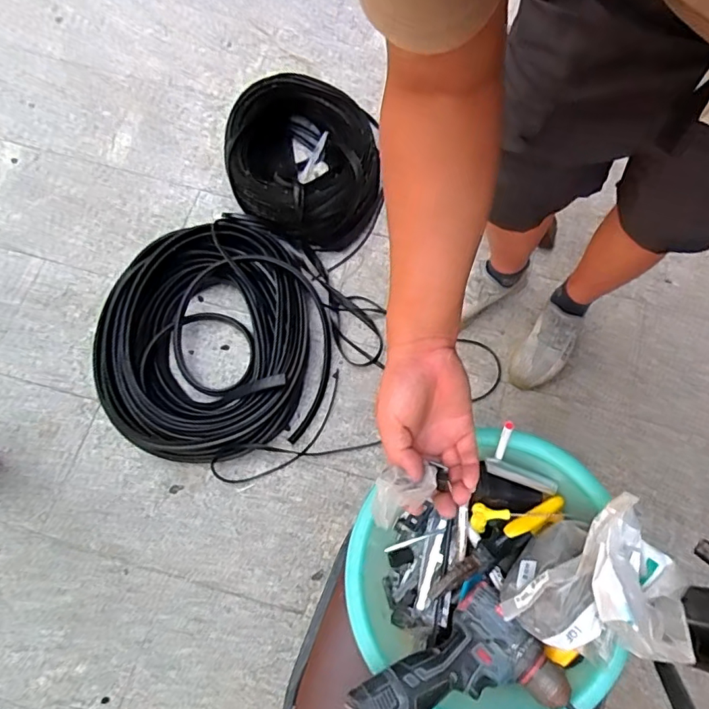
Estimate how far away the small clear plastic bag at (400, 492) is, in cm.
49.5
